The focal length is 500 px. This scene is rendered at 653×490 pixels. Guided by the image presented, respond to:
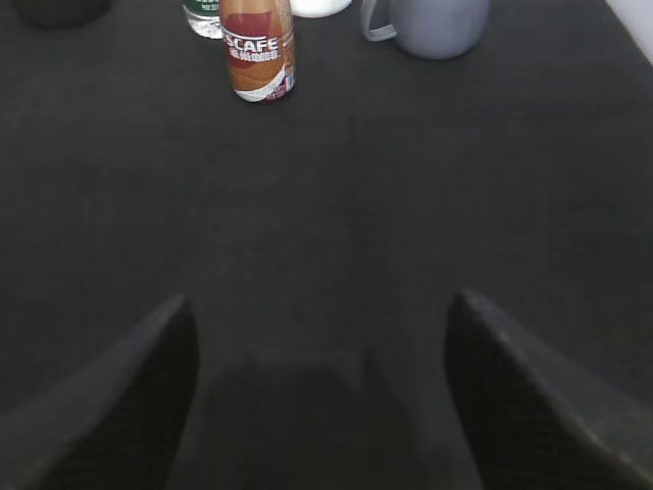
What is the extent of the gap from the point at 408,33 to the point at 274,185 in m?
0.16

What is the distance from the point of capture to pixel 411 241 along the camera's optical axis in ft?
0.93

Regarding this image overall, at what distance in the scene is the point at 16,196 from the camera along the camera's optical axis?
12.39 inches

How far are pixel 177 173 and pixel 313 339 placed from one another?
0.483 feet

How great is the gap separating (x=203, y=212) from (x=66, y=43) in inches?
9.09

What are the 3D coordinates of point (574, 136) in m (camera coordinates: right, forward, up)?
(0.162, 0.332, 0.059)

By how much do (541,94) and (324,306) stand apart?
0.23 metres

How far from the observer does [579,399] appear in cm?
7.3

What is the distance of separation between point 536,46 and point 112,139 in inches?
12.75

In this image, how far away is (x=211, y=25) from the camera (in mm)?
405

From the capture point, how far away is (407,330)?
0.25 meters

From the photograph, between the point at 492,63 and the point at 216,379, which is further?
the point at 492,63

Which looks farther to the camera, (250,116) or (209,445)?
(250,116)

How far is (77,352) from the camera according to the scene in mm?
250

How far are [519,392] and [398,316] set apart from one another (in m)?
0.18

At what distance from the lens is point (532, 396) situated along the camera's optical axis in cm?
7.8

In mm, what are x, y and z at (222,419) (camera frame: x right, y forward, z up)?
(-48, 228, -87)

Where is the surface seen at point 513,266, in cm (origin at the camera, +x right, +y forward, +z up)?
(10.0, 27.2, -2.2)

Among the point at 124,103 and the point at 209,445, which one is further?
the point at 124,103

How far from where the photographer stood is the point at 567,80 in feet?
1.21

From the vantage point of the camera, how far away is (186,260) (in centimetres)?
28.1
